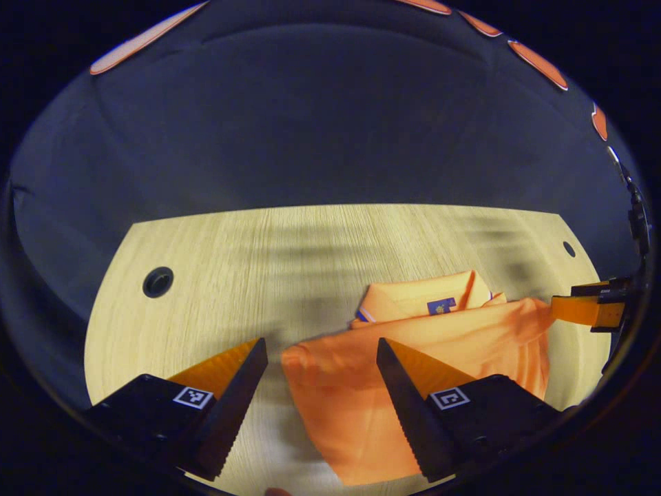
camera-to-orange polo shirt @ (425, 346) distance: 7.8 inches
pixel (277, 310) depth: 9.5 inches
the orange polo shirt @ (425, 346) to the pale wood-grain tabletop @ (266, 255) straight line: 9.4 inches
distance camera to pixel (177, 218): 14.1 inches
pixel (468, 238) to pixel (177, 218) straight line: 21.2 inches
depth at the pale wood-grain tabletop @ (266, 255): 11.6 inches
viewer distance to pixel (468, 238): 12.6 inches
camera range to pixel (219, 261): 11.3 inches
